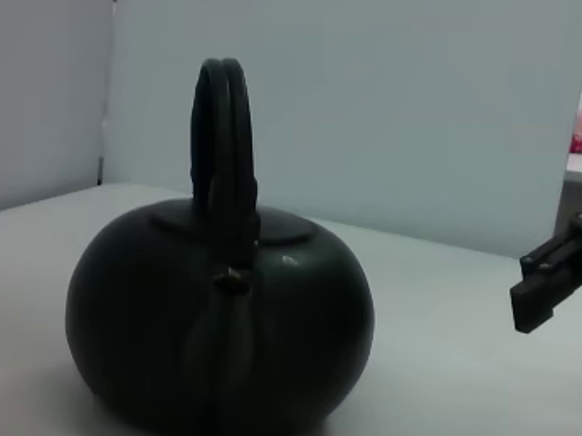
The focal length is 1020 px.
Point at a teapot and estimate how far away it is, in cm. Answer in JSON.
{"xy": [219, 315], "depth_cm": 37.6}
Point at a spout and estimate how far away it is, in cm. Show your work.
Location: (219, 349)
Edge pixels: (192, 329), (255, 341)
Size in pixels = sqrt((255 - 192)^2 + (341 - 329)^2) = 64 px
Physical size ≈ 2.4 cm
Depth = focal length * physical size / size in pixels = 1020 * 2.4 / 64 = 38.2 cm
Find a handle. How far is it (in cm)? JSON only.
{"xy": [222, 162], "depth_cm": 39.1}
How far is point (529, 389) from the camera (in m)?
0.530
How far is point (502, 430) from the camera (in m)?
0.474
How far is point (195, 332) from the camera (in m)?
0.385
